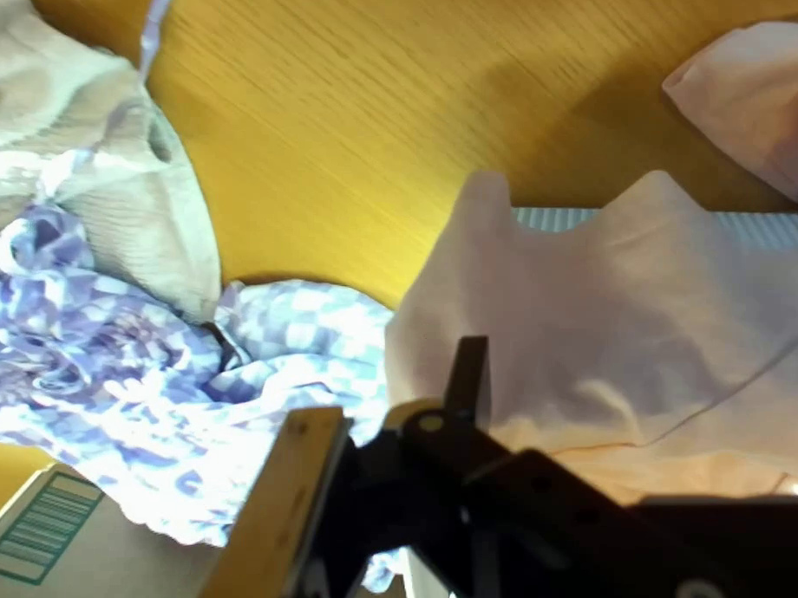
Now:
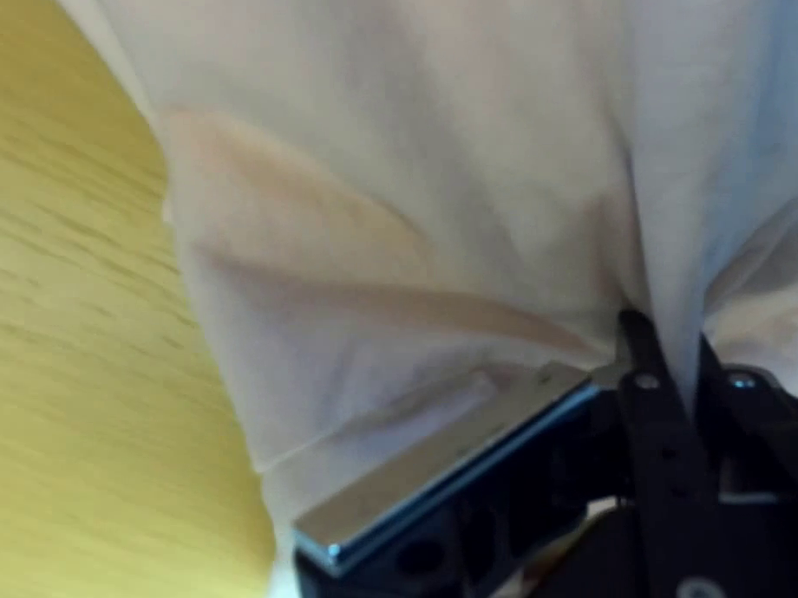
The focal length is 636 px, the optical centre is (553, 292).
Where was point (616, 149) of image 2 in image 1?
out of view
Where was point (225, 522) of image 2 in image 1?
[417, 143]
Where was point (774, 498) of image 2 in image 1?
on the gripper
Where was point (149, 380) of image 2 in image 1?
[395, 40]
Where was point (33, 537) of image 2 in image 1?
[317, 124]
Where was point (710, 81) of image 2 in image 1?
out of view
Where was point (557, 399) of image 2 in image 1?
on the gripper
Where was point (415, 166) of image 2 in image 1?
out of view
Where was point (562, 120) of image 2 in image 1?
out of view
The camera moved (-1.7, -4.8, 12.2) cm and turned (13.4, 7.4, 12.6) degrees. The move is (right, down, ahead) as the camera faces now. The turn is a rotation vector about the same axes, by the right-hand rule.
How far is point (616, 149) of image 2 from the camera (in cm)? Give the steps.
In image 1: out of view, so can't triangulate
Estimated depth ≈ 15.8 cm
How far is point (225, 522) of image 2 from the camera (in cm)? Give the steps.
In image 1: (417, 143)
Lens distortion: small
Corrected for the turn = (417, 143) rotated by (-13.4, -7.4, -12.6) degrees = (319, 333)
Parallax in y = 333 - 522 = -189 px
Pixels from centre = 333 - 292 = 41 px
Depth = (focal length * move down - pixels from centre * move ahead) / parallax = (636 * (-4.8) - 41 * 12.2) / (-189) = (-3052.8 - 500.2) / (-189) = -3553 / (-189) = 18.8 cm
